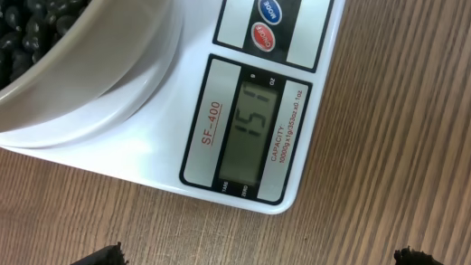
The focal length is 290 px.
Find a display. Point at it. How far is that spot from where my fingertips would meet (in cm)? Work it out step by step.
Where the fingertips would meet: pixel (265, 264), depth ≈ 9.5 cm
Display: pixel (240, 167), depth ≈ 15.4 cm
Ahead = object depth - fingertip depth = 15.4 - 9.5 = 5.9 cm
Right of the fingertips ≈ -1.3 cm
Down from the fingertips ≈ -3.0 cm
Distance = √(ahead² + right² + down²) = √(5.9² + (-1.3)² + (-3.0)²) = 6.7 cm
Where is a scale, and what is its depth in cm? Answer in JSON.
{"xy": [196, 130], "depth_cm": 15.0}
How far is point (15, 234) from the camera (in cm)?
17.4
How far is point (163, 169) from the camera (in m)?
0.15
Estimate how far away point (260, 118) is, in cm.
15.3
